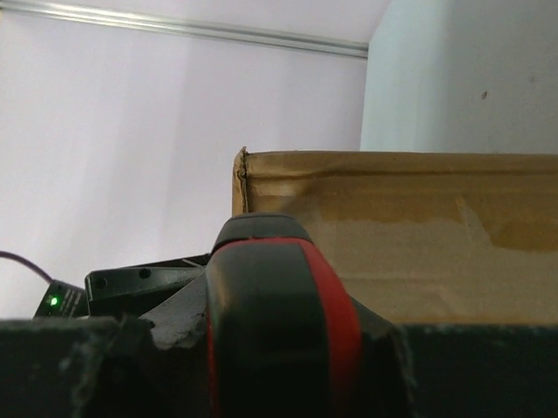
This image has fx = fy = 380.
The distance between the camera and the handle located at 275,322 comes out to 6 cm.
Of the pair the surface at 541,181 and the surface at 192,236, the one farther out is the surface at 192,236.
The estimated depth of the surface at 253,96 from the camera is 94 cm.
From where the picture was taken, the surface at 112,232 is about 87 cm away.
